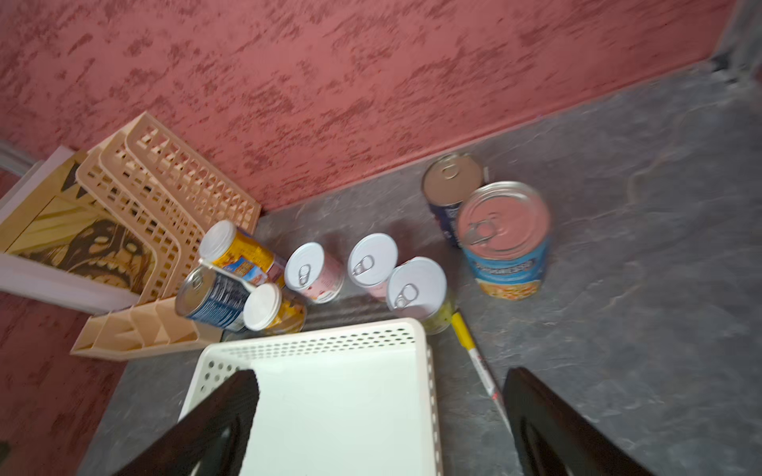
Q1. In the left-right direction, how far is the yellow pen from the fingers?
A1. right 100 millimeters

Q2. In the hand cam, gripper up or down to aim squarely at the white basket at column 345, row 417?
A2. down

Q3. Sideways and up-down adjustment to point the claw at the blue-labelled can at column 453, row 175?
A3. right 90 millimeters, then up 2 millimeters

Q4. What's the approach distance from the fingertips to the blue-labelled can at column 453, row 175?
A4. 254 millimeters

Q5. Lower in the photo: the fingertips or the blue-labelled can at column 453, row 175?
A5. the fingertips

